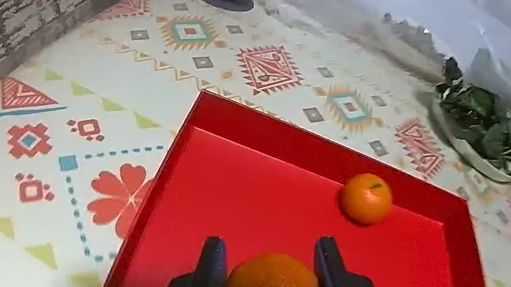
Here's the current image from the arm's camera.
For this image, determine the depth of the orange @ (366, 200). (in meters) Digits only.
0.228

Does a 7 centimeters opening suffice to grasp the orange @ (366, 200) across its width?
Yes

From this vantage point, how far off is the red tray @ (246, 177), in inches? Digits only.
9.3

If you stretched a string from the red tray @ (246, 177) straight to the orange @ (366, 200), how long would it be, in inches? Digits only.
3.2

